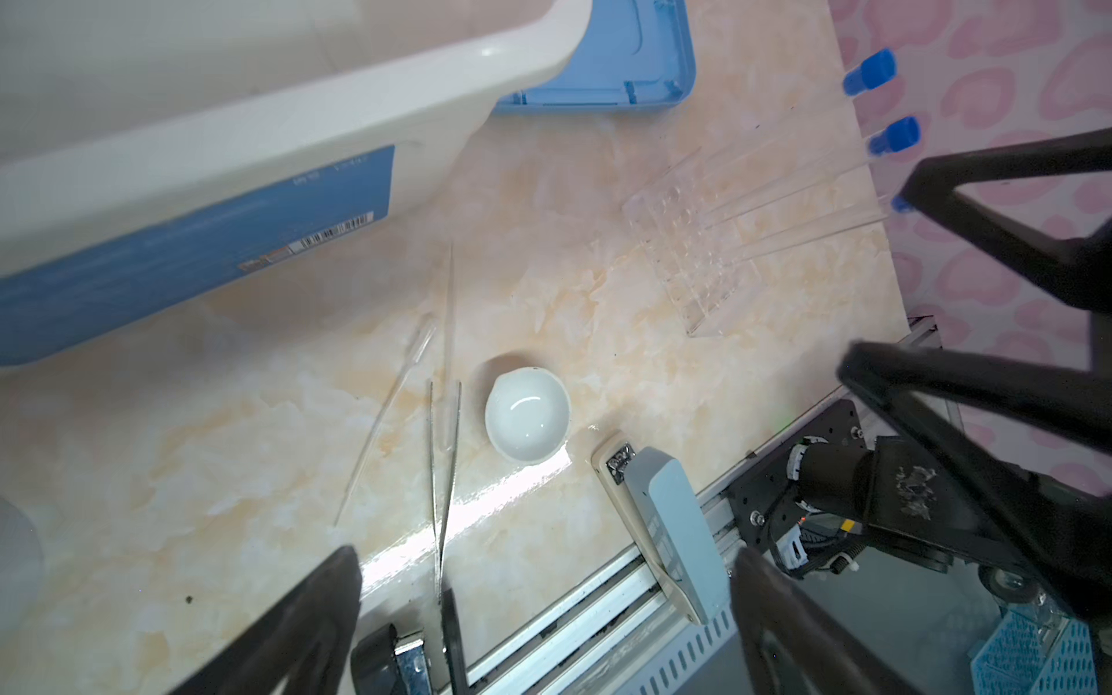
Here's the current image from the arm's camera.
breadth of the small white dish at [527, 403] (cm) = 6.4
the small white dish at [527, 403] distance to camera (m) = 0.293
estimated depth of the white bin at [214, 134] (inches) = 3.5
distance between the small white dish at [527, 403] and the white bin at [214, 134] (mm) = 230
